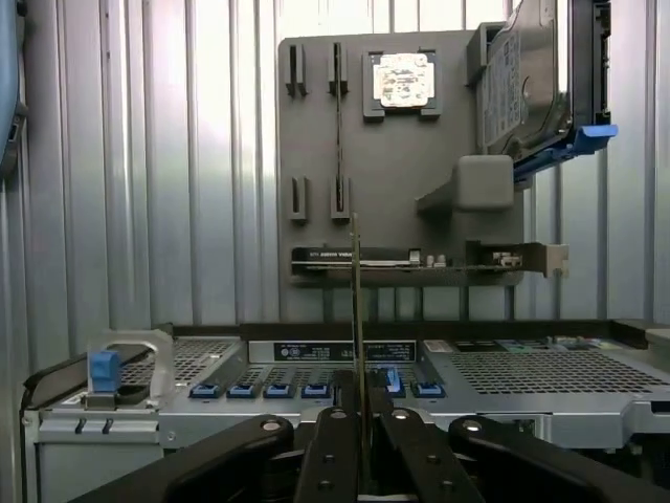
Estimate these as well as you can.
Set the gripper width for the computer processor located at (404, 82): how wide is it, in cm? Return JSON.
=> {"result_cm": 6.4}
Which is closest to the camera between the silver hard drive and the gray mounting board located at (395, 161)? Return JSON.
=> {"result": "silver hard drive"}
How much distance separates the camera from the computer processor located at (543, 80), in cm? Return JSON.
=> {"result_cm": 22.2}
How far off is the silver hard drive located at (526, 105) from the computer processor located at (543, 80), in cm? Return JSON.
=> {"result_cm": 2.3}
